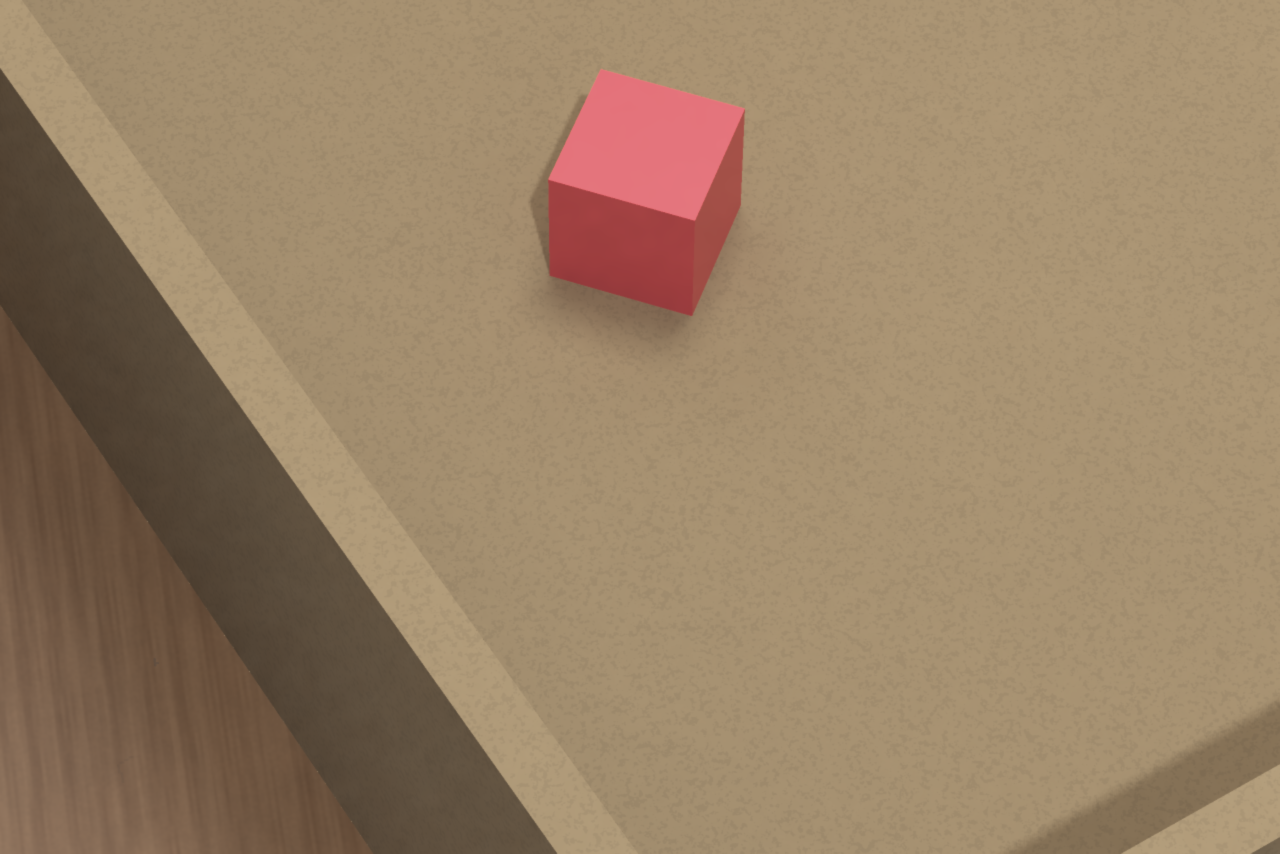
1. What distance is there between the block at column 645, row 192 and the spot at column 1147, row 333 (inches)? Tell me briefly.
That's roughly 3.3 in.
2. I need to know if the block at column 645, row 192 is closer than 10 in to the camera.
No
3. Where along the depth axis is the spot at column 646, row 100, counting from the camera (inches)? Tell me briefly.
About 26.1 in.
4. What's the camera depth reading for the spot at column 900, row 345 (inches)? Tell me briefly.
26.1 in, roughly.
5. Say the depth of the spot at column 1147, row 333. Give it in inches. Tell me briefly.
Around 26.2 in.
